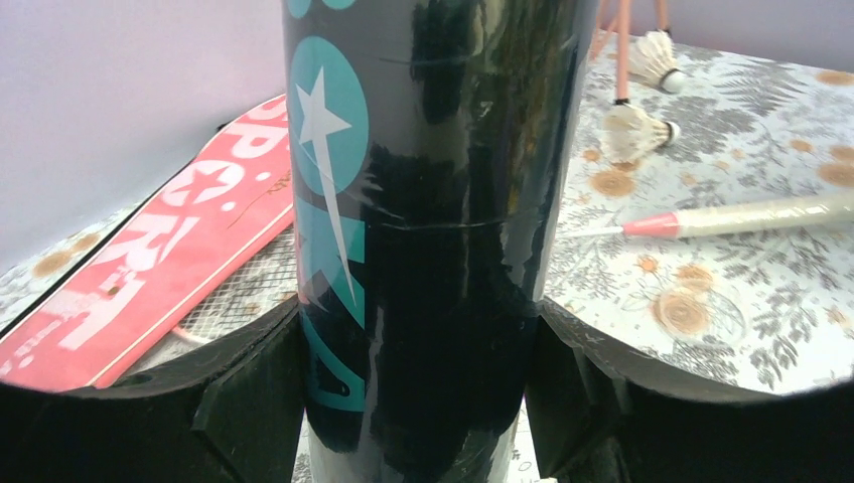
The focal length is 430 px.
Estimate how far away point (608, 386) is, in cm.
8.1
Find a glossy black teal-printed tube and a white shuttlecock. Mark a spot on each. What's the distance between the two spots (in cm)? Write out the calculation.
Glossy black teal-printed tube: pixel (434, 83), depth ≈ 7.2 cm
White shuttlecock: pixel (654, 65), depth ≈ 59.2 cm
Offset in the image plane ≈ 38.1 cm
Depth offset = 59.2 - 7.2 = 52.0 cm
Distance = √(offset in the image plane² + depth offset²) = √(38.1² + 52.0²) = 64.5 cm
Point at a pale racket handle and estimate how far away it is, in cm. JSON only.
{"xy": [814, 210], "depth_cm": 37.3}
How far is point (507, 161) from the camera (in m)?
0.080
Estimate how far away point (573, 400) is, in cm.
10.0
